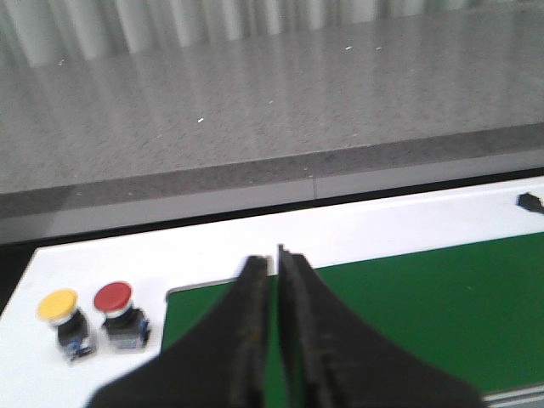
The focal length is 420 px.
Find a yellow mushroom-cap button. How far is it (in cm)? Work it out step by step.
Pixel: (57, 305)
Edge pixels: (39, 304), (76, 304)
Apparent span = 76 - 39 = 37 px
True span ≈ 3.6 cm
Distance from the camera = focal length * true span / apparent span = 420 * 3.6 / 37 = 40.9 cm
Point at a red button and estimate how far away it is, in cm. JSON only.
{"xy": [112, 297], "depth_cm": 42.1}
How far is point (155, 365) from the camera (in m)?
0.063
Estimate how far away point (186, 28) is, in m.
1.088
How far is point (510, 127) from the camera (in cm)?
56.6
